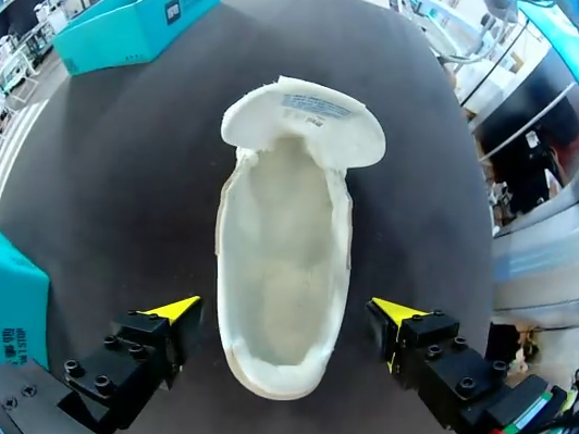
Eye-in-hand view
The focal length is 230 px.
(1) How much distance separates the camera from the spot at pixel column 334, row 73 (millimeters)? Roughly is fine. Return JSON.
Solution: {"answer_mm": 330}
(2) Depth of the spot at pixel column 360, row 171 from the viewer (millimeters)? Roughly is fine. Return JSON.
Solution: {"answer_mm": 270}
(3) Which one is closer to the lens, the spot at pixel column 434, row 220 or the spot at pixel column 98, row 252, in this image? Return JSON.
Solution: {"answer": "spot at pixel column 98, row 252"}
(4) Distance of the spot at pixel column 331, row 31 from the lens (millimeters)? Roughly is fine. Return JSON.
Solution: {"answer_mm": 391}
